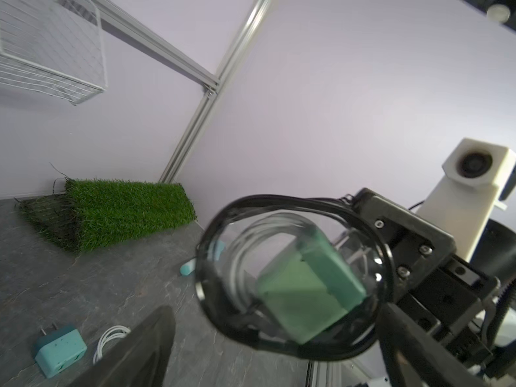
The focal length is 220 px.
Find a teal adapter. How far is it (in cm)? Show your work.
Pixel: (60, 348)
Edges: (48, 333), (69, 365)
Apparent span = √((69 - 48)² + (365 - 333)²) = 38 px
Real span ≈ 4.9 cm
Distance from the camera = focal length × real span / apparent span = 220 × 4.9 / 38 = 28.4 cm
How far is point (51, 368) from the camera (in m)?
0.282
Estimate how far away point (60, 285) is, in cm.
37.5
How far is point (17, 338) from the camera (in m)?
0.299
